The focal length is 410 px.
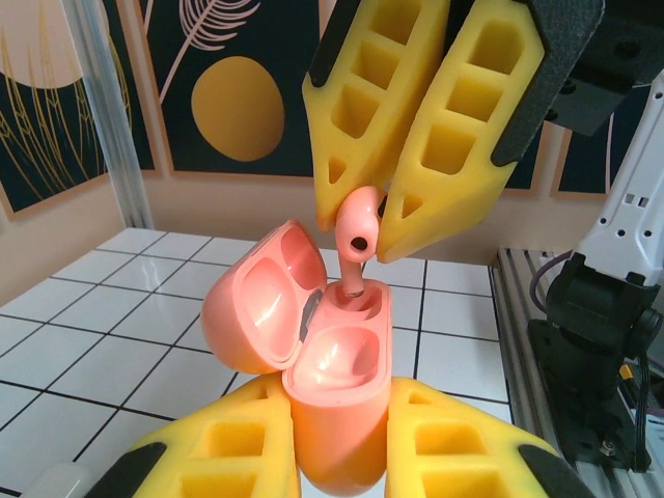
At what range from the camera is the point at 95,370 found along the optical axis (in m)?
0.480

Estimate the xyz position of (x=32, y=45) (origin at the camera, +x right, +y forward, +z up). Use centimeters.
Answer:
(-46.0, 62.9, 31.9)

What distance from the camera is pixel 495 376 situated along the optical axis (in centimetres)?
46.1

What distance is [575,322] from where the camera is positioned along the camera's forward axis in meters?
0.384

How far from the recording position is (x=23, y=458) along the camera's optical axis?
38.2 centimetres

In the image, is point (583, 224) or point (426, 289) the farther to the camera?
point (583, 224)

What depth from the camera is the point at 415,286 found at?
62.4 cm

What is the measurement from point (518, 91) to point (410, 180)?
3.0 cm

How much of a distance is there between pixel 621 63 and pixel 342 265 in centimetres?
9.9

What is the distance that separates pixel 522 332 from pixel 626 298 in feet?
0.612

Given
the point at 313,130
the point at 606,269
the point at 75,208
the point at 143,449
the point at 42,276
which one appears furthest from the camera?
the point at 75,208

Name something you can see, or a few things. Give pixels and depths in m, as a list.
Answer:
- pink earbud (358,220): 0.100 m
- salmon-pink charging case (334,363): 0.089 m

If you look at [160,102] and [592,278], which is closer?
[592,278]

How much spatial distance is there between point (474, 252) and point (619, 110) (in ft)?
0.994

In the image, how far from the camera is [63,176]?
703mm

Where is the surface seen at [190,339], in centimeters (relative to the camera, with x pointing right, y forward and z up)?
(-18.0, 52.7, -11.4)

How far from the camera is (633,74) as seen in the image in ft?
0.385

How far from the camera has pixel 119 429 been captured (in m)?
0.408
